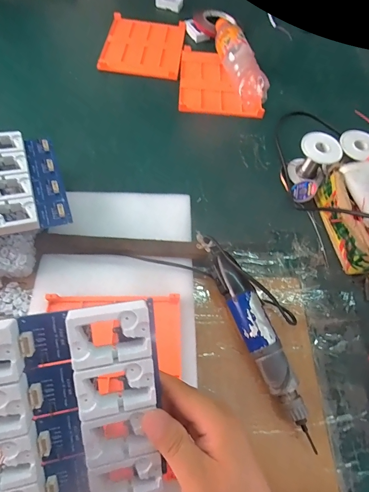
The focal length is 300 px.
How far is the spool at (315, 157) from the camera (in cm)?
51.1
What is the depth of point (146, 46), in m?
0.656
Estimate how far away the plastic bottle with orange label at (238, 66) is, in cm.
62.0
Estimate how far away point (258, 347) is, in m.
0.359
